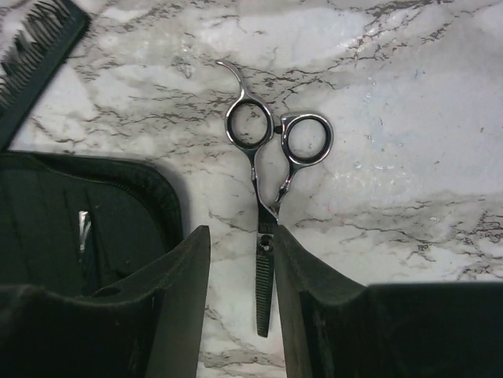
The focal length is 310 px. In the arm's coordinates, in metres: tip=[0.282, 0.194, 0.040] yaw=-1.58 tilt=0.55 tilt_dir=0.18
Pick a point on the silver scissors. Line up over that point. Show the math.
Silver scissors: at (268, 212)
Where the gripper would land: (248, 209)
Offset right in the picture ≈ 0.012 m
Offset up in the picture ≈ -0.001 m
Picture right, in the arm's axes = (cos(yaw), sin(yaw)) = (cos(-1.58), sin(-1.58)) = (-0.009, -1.000)
Picture up, in the arm's axes = (-sin(yaw), cos(yaw)) = (1.000, -0.009)
Move = offset right × picture right + offset up × picture up = 0.012 × (-0.009, -1.000) + (-0.001) × (1.000, -0.009) = (-0.001, -0.012) m
Goal = tip + move = (0.282, 0.194) + (-0.001, -0.012) = (0.281, 0.182) m
Distance to move = √((-0.001)² + (-0.012)²) = 0.012 m
Lined up before moving (within 0.02 m)? 0.012 < 0.02, so yes
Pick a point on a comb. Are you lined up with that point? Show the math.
Comb: at (55, 24)
Where the gripper would land: (248, 209)
Offset right in the picture ≈ -0.092 m
Offset up in the picture ≈ 0.097 m
Picture right, in the arm's axes = (cos(yaw), sin(yaw)) = (cos(-1.58), sin(-1.58)) = (-0.009, -1.000)
Picture up, in the arm's axes = (-sin(yaw), cos(yaw)) = (1.000, -0.009)
Move = offset right × picture right + offset up × picture up = -0.092 × (-0.009, -1.000) + 0.097 × (1.000, -0.009) = (0.098, 0.091) m
Goal = tip + move = (0.282, 0.194) + (0.098, 0.091) = (0.380, 0.285) m
Distance to move = √(0.098² + 0.091²) = 0.134 m
Lined up (within 0.02 m)? 0.134 ≥ 0.02, so no
